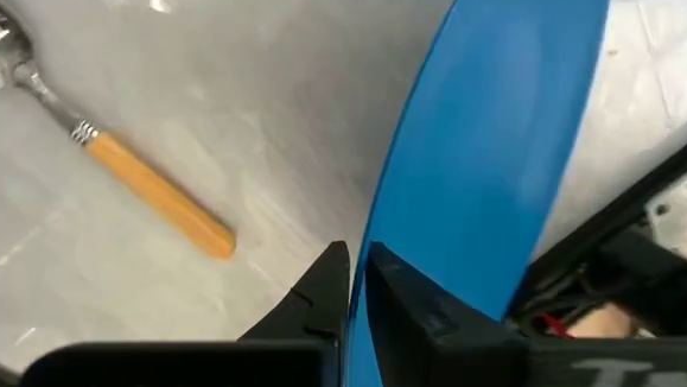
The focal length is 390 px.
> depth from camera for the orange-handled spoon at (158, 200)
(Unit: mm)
The depth is 202mm.
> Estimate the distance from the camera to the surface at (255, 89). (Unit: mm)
Around 202mm.
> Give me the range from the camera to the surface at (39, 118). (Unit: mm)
It's roughly 177mm from the lens.
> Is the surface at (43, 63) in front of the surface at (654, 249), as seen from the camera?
yes
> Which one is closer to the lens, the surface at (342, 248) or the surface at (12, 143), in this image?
Should be the surface at (342, 248).
